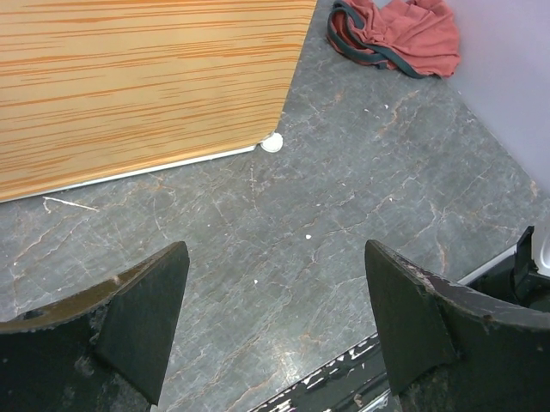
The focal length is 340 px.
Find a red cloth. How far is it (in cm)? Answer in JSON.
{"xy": [400, 35], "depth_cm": 68.6}
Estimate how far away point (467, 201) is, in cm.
56.3
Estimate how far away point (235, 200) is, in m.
0.471
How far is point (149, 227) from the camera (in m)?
0.426
